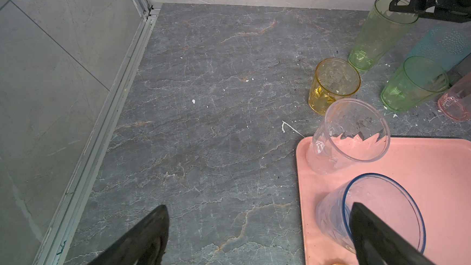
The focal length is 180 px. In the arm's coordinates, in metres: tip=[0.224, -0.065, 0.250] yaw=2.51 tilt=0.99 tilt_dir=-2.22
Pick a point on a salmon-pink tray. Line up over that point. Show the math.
Salmon-pink tray: at (443, 170)
Going straight down, the gripper lands at: (254, 222)
Offset right in the image ≈ 0.368 m
Offset up in the image ≈ 0.078 m
Image right, in the arm's axes = (cos(yaw), sin(yaw)) = (cos(2.51), sin(2.51)) = (-0.807, 0.590)
Image up, in the arm's axes = (-sin(yaw), cos(yaw)) = (-0.590, -0.807)
Move = offset right * image right + offset up * image up = 0.368 * (-0.807, 0.590) + 0.078 * (-0.590, -0.807) = (-0.343, 0.154) m
Goal = tip + move = (0.224, -0.065) + (-0.343, 0.154) = (-0.119, 0.089) m
Distance to move = sqrt((-0.343)^2 + 0.154^2) = 0.376 m
Lined up before moving (within 0.02 m)? 0.376 >= 0.02, so no
